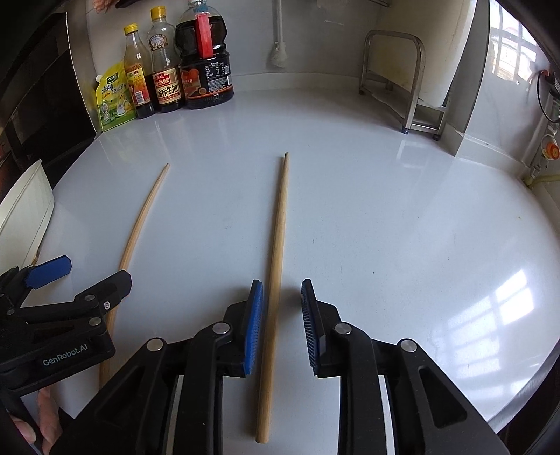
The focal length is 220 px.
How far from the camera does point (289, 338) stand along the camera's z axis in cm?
11.4

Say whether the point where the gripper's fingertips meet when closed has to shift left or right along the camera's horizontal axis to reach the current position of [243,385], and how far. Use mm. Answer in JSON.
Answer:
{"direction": "left", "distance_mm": 22}

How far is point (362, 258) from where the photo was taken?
0.144 m

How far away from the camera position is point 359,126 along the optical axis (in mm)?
271

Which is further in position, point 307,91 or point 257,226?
point 307,91

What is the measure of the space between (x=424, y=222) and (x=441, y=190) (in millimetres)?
72

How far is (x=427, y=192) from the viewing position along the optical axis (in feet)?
0.612

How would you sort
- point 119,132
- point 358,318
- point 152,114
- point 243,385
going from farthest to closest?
1. point 152,114
2. point 119,132
3. point 358,318
4. point 243,385

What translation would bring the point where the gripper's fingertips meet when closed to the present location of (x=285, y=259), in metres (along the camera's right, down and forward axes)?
(0.001, -0.023, 0.016)

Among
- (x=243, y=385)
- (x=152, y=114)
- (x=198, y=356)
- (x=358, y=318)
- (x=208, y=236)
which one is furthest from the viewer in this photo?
(x=152, y=114)

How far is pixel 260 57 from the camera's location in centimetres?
34.2

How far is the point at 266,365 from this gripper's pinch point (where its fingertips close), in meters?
0.043

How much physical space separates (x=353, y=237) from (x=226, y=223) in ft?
0.320

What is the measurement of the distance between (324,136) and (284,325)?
8.95 inches

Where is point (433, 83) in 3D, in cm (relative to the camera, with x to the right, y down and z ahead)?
(20.6, -21.1, 17.7)

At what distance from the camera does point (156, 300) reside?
0.126m

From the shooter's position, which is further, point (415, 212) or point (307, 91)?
point (307, 91)

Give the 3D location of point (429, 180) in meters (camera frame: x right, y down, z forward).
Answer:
(0.170, -0.068, 0.199)

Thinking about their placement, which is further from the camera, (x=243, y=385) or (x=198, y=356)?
(x=243, y=385)

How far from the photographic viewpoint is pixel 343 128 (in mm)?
264

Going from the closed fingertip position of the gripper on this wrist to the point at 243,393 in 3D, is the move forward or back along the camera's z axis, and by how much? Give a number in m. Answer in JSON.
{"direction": "back", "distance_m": 0.035}

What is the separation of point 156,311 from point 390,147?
0.305 meters

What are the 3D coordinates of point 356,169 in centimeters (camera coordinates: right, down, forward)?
(7.7, -7.2, 20.5)

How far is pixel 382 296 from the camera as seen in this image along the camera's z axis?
0.415 feet

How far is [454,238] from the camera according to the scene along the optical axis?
152mm

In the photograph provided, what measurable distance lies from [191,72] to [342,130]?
0.952 ft

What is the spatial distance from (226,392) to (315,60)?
548 millimetres
